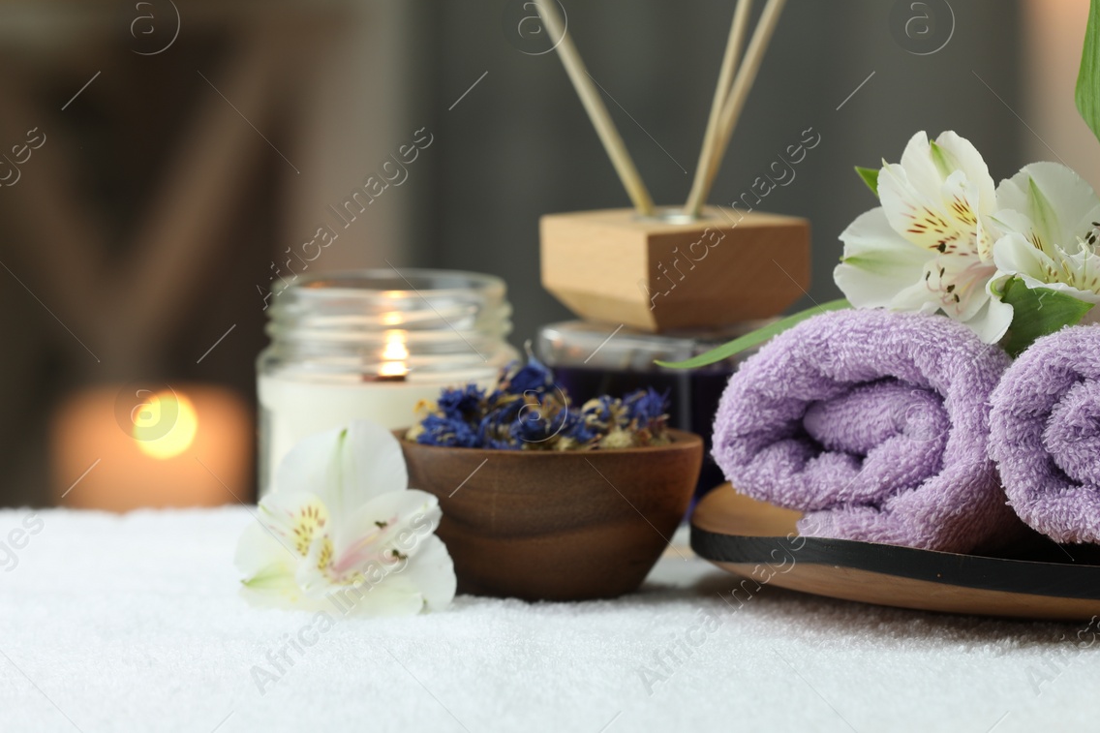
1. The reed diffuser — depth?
66.0 centimeters, roughly.
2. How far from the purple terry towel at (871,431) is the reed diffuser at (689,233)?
Approximately 11.0 centimeters.
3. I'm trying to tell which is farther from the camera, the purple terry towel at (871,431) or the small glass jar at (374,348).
the small glass jar
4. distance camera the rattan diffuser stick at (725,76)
Roughly 68.3 centimeters from the viewpoint.
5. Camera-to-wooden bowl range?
It's about 59.4 centimeters away.
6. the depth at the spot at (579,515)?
59.5 centimeters, roughly.
